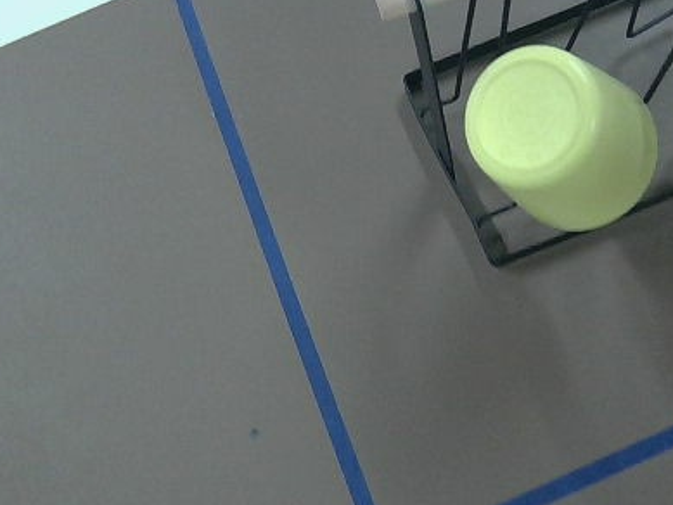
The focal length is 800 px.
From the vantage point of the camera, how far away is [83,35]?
0.567 metres

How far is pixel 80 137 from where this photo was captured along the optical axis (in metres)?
0.544

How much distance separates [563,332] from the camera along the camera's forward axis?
445mm

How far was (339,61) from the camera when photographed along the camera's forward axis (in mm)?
524

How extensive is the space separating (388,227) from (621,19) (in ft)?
0.657

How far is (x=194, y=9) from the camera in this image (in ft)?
1.827

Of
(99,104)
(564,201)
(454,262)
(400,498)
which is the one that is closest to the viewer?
(564,201)

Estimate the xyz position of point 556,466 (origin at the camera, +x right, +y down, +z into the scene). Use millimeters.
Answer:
(118, 115, 426)

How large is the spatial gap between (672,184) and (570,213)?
14.0 cm

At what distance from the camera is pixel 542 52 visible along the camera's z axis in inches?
12.40

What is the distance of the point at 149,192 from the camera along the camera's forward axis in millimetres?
522

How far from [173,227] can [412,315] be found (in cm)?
16.1

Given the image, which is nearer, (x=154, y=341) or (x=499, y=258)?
(x=499, y=258)

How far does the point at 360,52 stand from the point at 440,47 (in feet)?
0.171

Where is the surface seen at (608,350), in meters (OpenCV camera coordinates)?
(0.151, 0.055, 0.437)

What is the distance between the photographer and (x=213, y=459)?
465 millimetres

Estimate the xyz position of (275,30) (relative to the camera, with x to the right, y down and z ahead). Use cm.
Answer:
(-4.0, -14.9, 54.0)

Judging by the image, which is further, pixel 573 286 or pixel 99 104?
pixel 99 104

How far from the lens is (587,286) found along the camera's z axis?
1.475 ft

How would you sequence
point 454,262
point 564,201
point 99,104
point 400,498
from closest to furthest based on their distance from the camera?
point 564,201 < point 400,498 < point 454,262 < point 99,104

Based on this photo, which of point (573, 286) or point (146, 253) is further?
point (146, 253)

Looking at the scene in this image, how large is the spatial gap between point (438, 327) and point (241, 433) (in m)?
0.127

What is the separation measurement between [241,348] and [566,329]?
0.189 meters
